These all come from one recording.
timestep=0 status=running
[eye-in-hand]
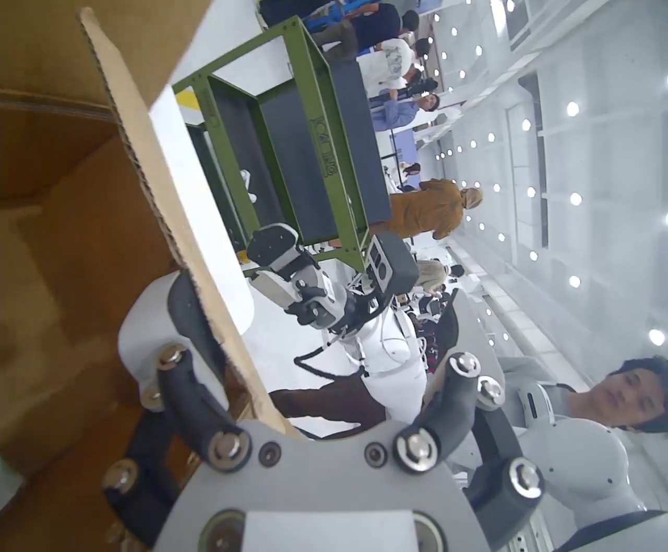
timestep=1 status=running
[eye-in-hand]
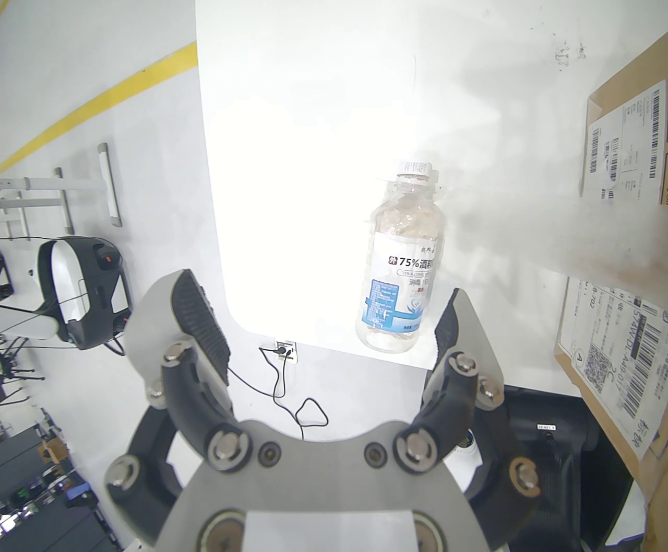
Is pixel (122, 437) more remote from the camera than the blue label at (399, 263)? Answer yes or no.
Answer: yes
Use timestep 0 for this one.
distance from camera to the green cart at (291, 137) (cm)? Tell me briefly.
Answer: Around 105.5 centimetres.
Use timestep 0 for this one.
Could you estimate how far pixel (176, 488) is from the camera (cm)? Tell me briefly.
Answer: About 6.6 centimetres from the camera.
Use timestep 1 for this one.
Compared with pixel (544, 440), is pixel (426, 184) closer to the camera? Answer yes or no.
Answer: yes
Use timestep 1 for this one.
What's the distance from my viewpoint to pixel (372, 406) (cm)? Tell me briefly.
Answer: Its depth is about 104.0 centimetres.
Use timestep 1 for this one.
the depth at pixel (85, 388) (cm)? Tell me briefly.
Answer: Roughly 234.0 centimetres.
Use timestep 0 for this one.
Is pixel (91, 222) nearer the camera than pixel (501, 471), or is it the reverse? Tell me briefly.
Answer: Pixel (501, 471) is closer to the camera.
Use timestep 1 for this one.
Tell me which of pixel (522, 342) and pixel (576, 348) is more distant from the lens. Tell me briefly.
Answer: Pixel (522, 342) is the more distant one.
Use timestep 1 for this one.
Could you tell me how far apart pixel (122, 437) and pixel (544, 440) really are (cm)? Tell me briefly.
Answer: Estimated: 319.5 centimetres.
